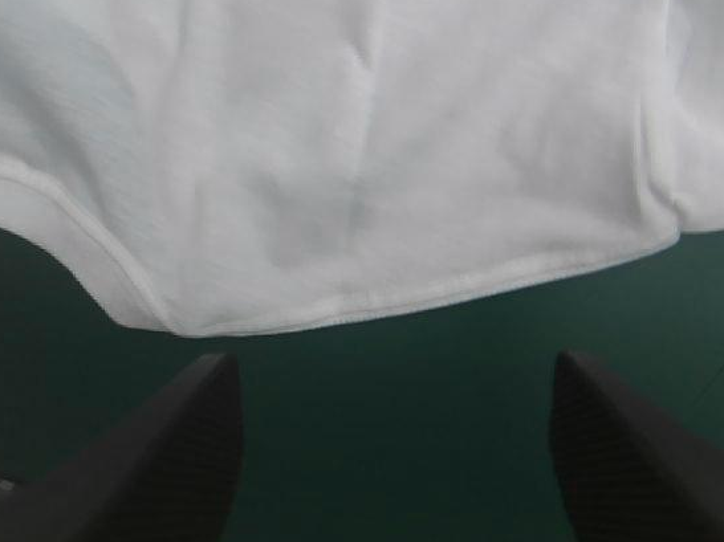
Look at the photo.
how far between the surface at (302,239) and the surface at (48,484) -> Looks like 16.5 centimetres.
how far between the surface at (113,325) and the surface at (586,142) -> Looks like 19.1 centimetres.
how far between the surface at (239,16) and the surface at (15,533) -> Looks like 19.2 centimetres.
